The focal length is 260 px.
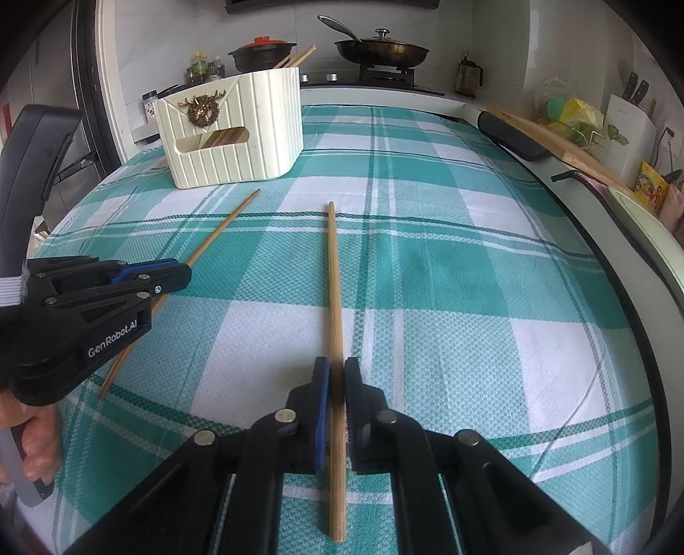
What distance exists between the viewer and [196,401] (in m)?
0.114

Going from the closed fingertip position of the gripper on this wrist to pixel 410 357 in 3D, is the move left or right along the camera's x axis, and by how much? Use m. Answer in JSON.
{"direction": "right", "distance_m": 0.037}

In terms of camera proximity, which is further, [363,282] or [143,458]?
[363,282]

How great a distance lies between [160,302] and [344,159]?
26.0cm

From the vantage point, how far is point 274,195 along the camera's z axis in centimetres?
24.2

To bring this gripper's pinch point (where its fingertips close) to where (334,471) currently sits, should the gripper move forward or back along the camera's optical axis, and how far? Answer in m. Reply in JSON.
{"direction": "back", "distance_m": 0.035}

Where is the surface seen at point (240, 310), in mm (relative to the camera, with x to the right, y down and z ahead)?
(-58, 9, 151)

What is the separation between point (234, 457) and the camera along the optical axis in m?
0.062

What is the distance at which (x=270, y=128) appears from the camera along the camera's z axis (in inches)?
8.66

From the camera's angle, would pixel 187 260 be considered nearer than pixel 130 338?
No

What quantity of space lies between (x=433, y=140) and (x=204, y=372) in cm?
46.5

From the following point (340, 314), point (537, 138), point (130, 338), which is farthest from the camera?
point (537, 138)

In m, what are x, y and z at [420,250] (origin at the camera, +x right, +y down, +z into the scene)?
(0.061, -0.033, 0.184)

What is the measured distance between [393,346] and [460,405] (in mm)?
48

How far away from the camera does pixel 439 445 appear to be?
0.067m

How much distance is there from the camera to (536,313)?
0.144 meters

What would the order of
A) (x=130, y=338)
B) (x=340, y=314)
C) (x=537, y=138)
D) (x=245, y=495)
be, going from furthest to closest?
1. (x=537, y=138)
2. (x=340, y=314)
3. (x=130, y=338)
4. (x=245, y=495)

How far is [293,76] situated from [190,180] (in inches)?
6.87

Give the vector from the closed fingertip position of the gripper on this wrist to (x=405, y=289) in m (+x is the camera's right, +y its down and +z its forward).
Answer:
(0.042, -0.040, 0.031)

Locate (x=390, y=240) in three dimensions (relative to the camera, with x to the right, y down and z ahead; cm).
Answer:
(4.0, -4.1, 19.1)

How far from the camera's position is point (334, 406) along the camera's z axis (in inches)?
4.47

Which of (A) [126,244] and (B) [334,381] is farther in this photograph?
(A) [126,244]

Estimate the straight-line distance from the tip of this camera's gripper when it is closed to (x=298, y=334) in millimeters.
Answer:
29

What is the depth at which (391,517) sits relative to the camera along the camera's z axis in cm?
8.0

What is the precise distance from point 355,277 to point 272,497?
0.452 ft

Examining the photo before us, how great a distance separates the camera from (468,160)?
1.044ft

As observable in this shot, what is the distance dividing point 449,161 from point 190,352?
369 millimetres
